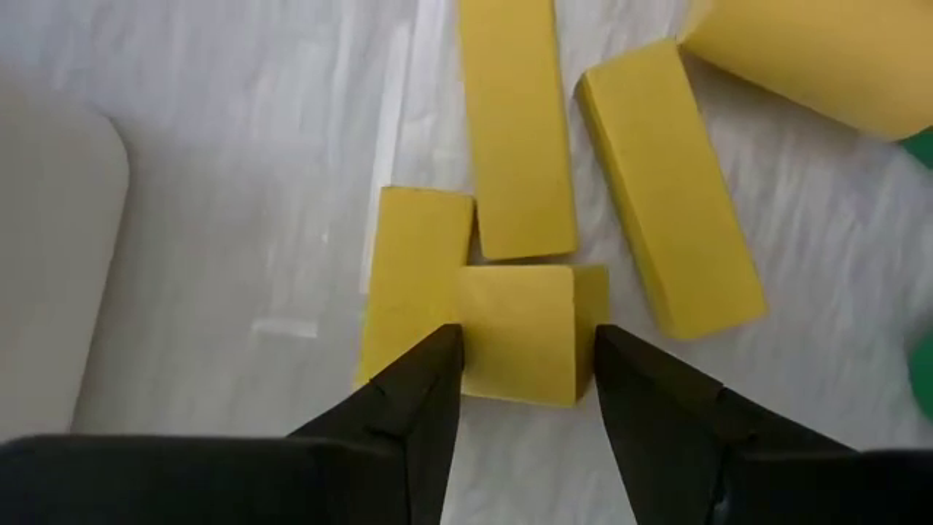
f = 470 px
Query: Printing this photo line by line beginning at the top, would the yellow cube at (x=532, y=308) start printing earlier than the yellow roll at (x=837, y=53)?
Result: no
Query: Which side of the yellow roll, right or left in the image, would need padding to protect it from a sideways knock against the yellow bar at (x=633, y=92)?
Result: left
Query: Is there more horizontal room between the yellow roll and the left edge of the photo than between it and the right edge?
Result: yes
Query: Rotating the image by a half turn, which half holds the yellow bar, right or left?
Result: left
